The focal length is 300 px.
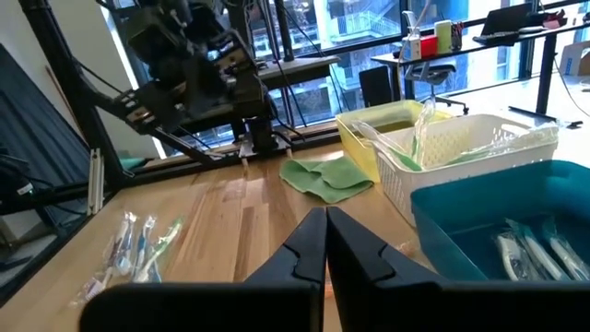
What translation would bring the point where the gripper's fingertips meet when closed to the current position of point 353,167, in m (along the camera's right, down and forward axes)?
(0.085, -0.015, 0.434)

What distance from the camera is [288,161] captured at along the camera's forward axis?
2.033 ft

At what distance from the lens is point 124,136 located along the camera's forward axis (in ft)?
11.025

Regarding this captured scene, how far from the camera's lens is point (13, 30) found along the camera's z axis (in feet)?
8.478

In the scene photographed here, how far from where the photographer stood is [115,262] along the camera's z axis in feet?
1.362

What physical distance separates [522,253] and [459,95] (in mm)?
4003

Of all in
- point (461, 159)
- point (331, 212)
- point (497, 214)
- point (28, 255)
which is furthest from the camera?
point (28, 255)

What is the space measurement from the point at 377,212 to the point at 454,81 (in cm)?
394.3

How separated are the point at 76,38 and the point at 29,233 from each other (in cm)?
193.7

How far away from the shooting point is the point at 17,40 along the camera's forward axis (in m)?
2.613

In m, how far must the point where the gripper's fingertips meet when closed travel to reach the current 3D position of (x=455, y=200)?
0.287

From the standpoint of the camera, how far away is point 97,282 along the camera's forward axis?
1.264 feet

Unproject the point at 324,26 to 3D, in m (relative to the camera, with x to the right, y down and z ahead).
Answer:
(0.290, -1.698, 3.630)

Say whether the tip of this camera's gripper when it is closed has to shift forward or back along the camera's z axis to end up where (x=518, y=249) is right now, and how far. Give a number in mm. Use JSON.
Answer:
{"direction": "forward", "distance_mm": 189}

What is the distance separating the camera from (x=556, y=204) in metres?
0.339

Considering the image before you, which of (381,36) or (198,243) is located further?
(381,36)

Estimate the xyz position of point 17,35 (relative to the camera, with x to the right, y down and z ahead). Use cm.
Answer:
(-249.4, -114.0, 260.0)

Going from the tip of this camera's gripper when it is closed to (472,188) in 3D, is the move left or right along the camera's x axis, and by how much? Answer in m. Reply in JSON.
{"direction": "right", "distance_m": 0.184}

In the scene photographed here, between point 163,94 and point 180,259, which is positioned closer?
point 163,94

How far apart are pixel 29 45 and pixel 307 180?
3.397m

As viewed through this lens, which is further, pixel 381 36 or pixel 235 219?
pixel 381 36

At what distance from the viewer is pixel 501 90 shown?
3614 mm

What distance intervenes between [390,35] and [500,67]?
57.11 inches

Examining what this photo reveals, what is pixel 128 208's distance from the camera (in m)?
0.598

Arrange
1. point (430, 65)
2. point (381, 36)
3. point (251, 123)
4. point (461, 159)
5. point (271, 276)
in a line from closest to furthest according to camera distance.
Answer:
point (271, 276) < point (461, 159) < point (251, 123) < point (430, 65) < point (381, 36)

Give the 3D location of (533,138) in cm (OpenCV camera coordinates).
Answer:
(26.5, -3.1, 33.7)

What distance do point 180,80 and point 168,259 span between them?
24.4 cm
